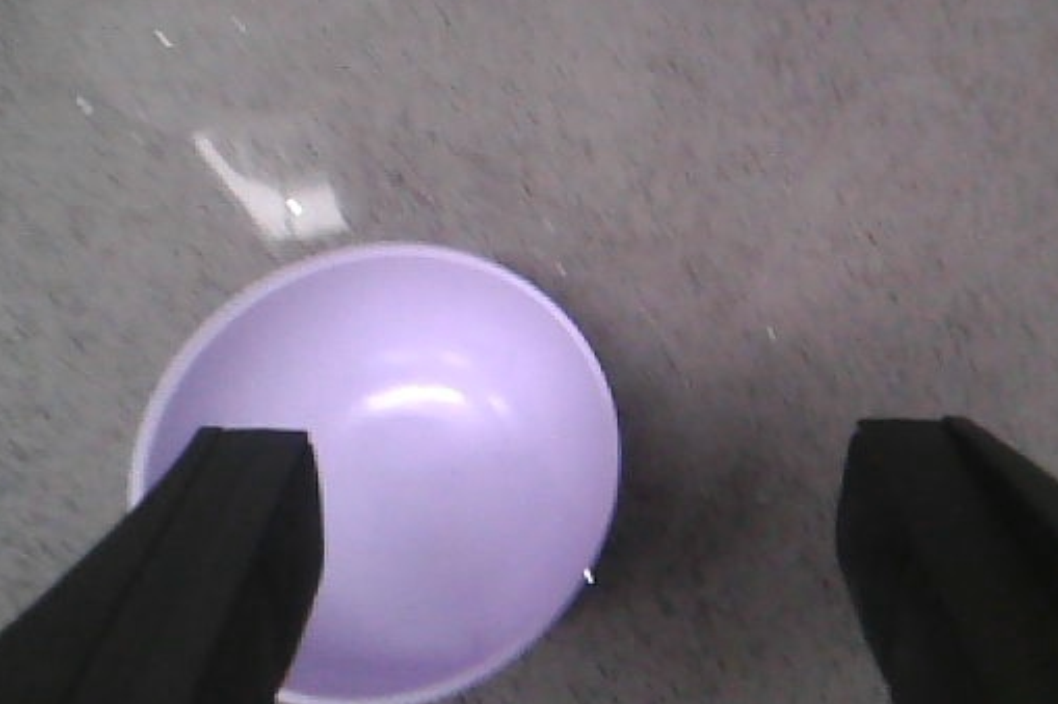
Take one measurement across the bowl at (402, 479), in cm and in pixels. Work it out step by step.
Actual size: about 13.2 cm
Edge pixels: (254, 285), (529, 645)
Apparent size = sqrt((529 - 254)^2 + (645 - 285)^2) = 453 px
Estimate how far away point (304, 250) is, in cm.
38.6
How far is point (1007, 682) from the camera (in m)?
0.076
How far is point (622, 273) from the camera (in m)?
0.391
